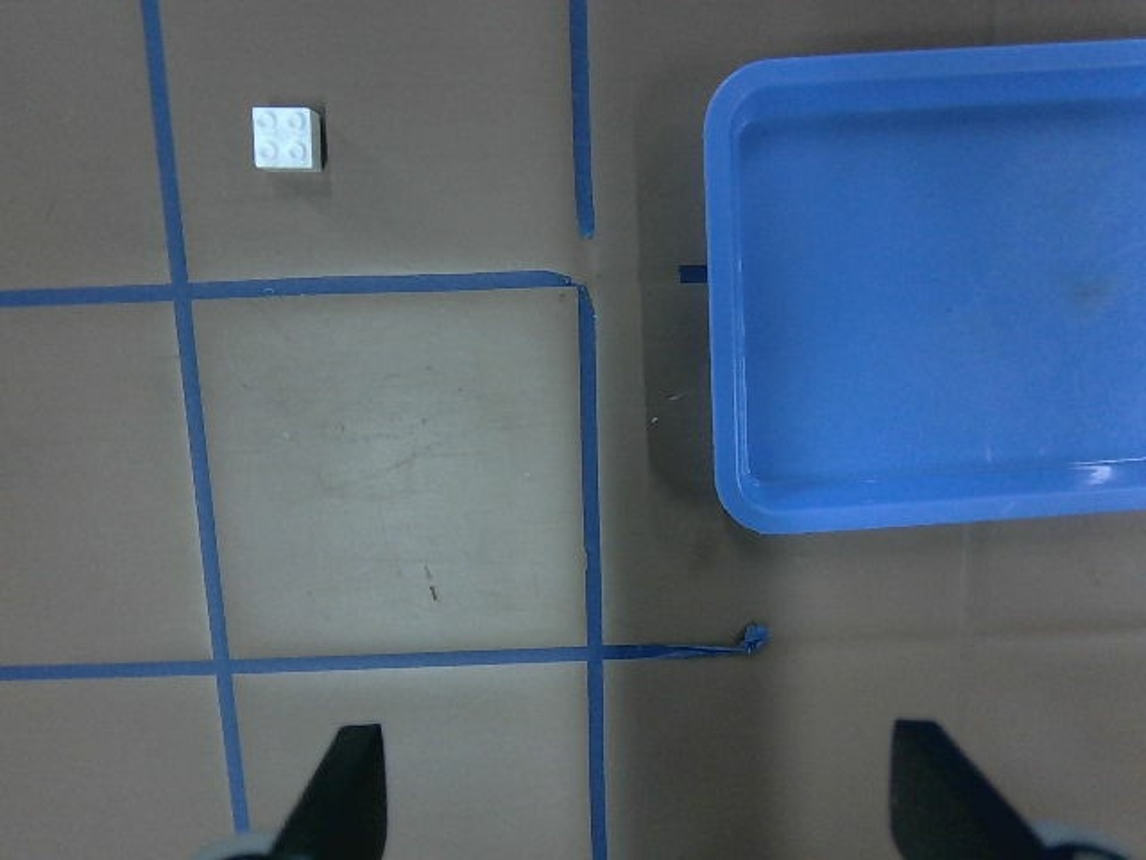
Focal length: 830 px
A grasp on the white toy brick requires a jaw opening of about four centimetres.
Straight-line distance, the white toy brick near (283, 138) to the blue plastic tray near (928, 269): thirty-eight centimetres.
